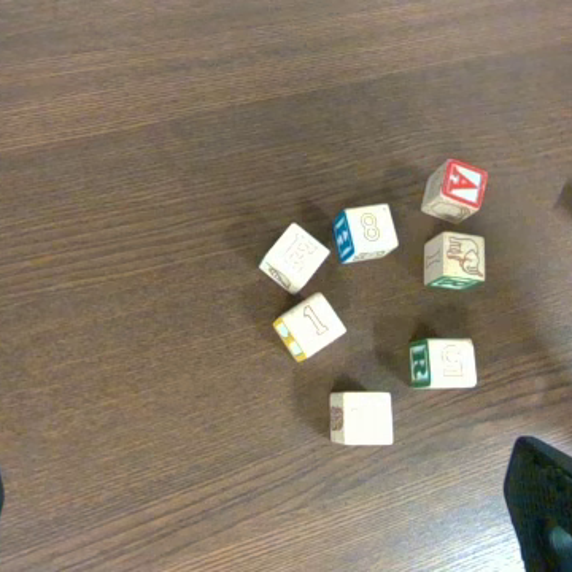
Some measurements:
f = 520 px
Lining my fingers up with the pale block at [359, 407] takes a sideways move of 2.4 inches right.
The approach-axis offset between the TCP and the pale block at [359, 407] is 6.9 inches.
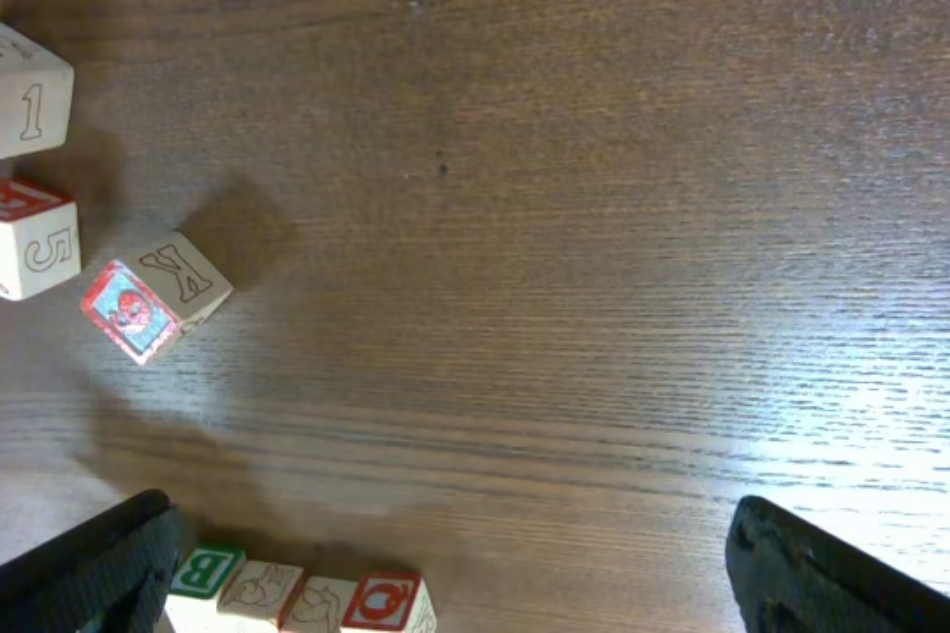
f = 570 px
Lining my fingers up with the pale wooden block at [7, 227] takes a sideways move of 5.7 inches left.
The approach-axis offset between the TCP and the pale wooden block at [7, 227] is 4.2 inches.
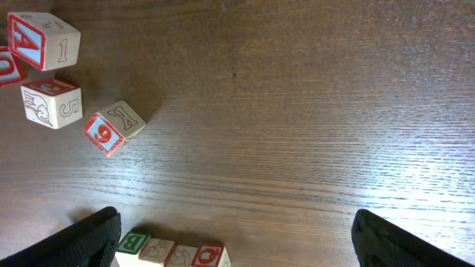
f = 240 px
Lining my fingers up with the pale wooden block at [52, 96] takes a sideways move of 5.7 inches left.
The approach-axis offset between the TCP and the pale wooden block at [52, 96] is 4.3 inches.
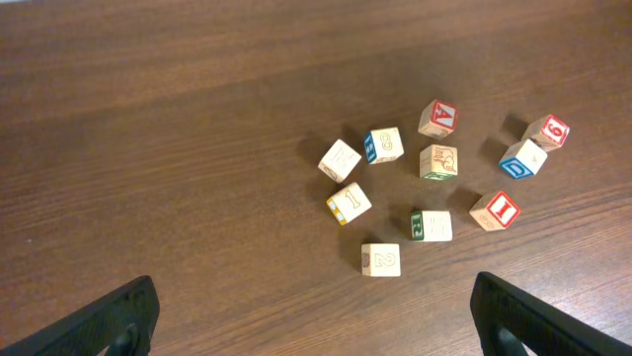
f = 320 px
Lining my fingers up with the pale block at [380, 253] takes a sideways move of 2.4 inches right.
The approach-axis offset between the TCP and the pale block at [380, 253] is 6.9 inches.
